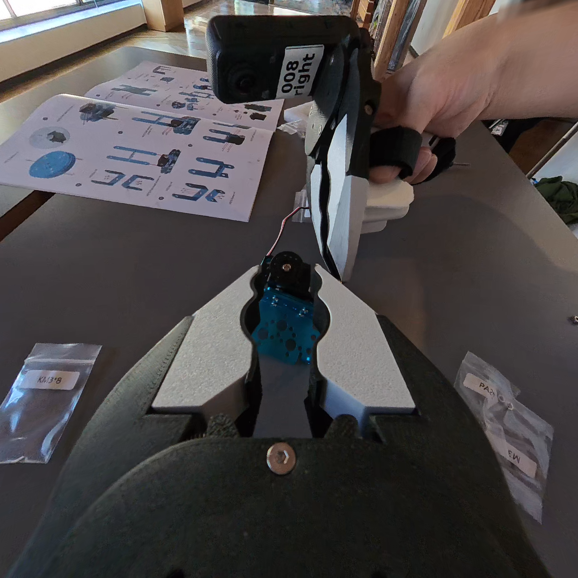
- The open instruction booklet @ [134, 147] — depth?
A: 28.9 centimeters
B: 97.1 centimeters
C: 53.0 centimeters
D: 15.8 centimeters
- A: 28.9 centimeters
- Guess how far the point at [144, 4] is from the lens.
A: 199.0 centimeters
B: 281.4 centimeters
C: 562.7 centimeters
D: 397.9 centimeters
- D: 397.9 centimeters
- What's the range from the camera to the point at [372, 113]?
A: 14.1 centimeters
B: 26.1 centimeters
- A: 14.1 centimeters
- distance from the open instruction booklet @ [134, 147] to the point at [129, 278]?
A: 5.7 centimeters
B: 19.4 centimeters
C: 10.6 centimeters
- B: 19.4 centimeters
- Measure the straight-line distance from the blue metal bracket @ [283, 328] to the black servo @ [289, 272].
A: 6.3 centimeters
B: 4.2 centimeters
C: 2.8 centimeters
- B: 4.2 centimeters
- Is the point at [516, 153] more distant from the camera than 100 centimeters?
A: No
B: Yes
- B: Yes
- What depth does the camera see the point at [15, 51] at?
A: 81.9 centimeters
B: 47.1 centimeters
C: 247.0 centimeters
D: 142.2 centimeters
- C: 247.0 centimeters
